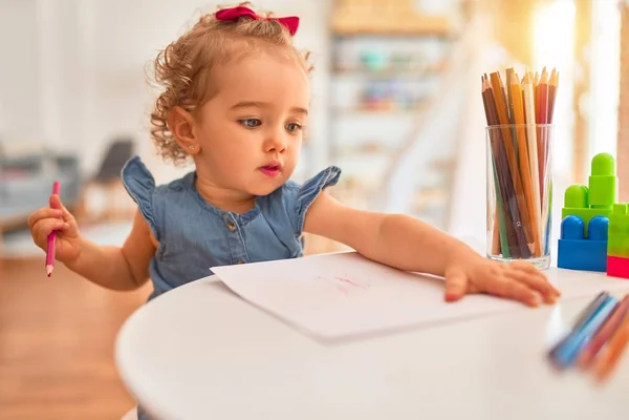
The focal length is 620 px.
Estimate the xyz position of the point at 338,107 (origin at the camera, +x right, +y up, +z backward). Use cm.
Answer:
(21, 91, -551)

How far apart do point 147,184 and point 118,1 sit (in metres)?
5.77

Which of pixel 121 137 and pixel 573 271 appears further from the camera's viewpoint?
pixel 121 137

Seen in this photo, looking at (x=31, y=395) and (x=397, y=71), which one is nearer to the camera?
(x=31, y=395)

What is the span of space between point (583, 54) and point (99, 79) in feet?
17.7

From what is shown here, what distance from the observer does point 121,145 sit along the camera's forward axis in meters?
5.41

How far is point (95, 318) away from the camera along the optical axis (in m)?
2.47

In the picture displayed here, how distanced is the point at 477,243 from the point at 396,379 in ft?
1.69

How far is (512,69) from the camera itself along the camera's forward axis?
0.65 meters

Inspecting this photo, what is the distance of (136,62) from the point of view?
6.02 metres

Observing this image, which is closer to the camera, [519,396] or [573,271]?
[519,396]

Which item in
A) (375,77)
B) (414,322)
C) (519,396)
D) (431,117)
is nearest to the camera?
(519,396)

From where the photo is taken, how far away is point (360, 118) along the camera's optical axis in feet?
18.0

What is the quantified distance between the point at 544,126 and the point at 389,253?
0.21 metres

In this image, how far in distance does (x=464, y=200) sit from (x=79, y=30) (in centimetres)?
520

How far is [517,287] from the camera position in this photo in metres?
0.51

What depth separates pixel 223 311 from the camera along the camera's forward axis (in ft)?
1.62

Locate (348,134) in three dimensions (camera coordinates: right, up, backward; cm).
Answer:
(31, 67, -556)

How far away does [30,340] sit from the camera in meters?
2.18

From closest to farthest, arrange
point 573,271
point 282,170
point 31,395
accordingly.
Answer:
point 573,271
point 282,170
point 31,395

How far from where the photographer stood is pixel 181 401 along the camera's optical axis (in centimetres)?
32

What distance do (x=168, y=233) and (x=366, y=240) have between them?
0.28 metres

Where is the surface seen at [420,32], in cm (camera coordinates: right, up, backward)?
(91, 152, -530)
